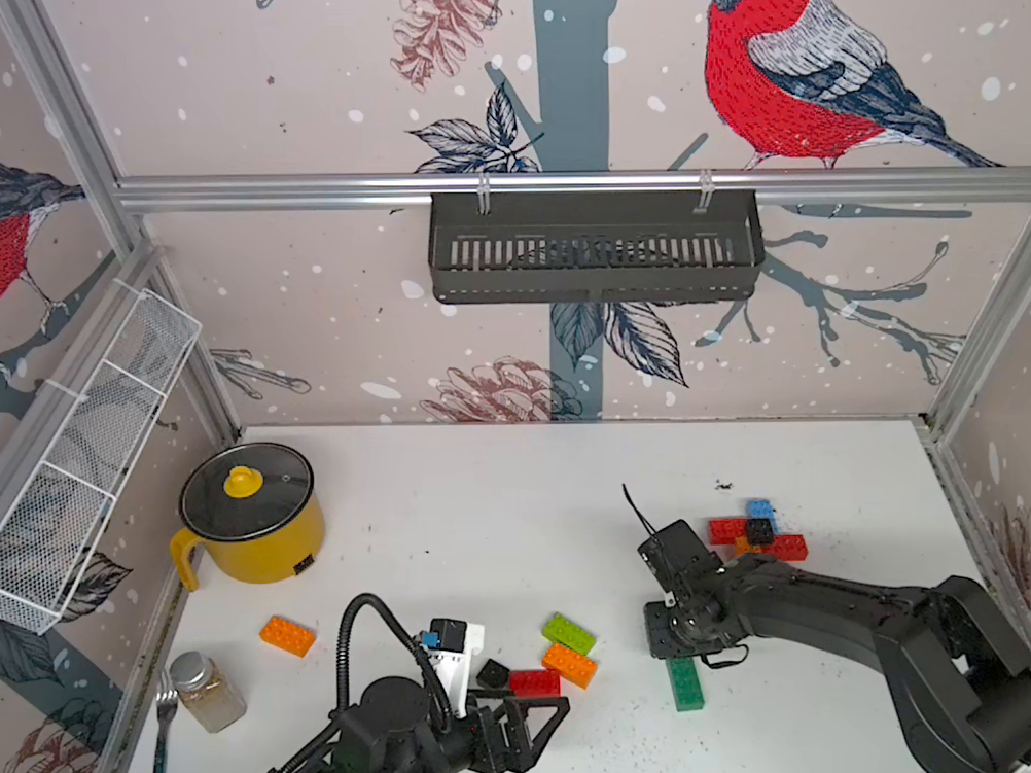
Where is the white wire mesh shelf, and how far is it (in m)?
(33, 546), 0.811 m
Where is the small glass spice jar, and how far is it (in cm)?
(207, 693), 85.3 cm
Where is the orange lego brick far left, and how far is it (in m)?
(300, 642), 0.968 m
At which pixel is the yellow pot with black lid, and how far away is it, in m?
(251, 511), 0.986 m
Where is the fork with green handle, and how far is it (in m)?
(165, 704), 0.925 m
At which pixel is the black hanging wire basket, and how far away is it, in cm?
(498, 247), 107.8 cm
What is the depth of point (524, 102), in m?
0.896
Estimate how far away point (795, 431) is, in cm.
125.5
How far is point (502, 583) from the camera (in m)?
1.044
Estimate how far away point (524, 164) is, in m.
0.956
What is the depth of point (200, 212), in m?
1.000
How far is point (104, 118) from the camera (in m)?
0.889
